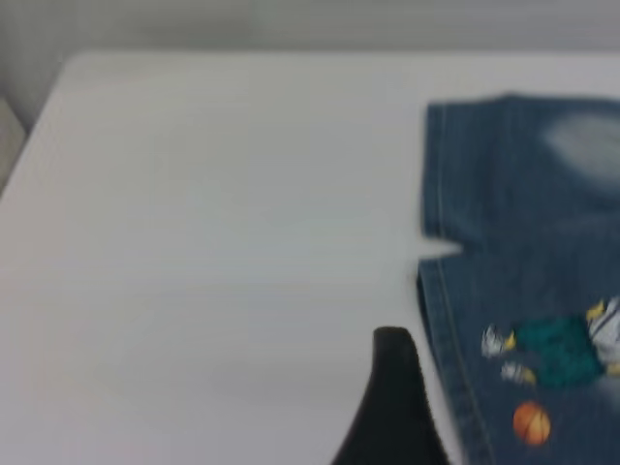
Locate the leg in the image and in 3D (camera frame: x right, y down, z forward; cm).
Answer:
(523, 388), at (15.7, 11.4, 45.5)

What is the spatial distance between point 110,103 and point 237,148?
169 millimetres

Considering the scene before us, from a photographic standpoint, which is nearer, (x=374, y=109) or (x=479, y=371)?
(x=479, y=371)

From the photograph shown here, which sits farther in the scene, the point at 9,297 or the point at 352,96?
the point at 352,96

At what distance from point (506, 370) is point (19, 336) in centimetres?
39.9

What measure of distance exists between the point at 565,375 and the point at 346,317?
17.7 centimetres

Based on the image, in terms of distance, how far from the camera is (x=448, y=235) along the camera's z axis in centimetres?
55.6

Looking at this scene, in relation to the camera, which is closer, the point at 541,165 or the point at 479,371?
the point at 479,371

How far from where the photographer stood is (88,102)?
0.69m

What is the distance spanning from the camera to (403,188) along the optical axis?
0.60 m

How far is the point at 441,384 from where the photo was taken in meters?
0.47

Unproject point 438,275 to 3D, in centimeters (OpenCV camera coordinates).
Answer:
(10.7, 3.2, 52.2)

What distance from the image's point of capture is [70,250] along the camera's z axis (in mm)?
557

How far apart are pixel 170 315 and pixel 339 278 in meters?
0.15

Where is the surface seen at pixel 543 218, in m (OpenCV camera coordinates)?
(0.212, -0.020, 0.557)

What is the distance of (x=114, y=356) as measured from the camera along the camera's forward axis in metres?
0.49

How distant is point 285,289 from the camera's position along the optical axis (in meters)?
0.53

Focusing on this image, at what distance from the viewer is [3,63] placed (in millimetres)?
802
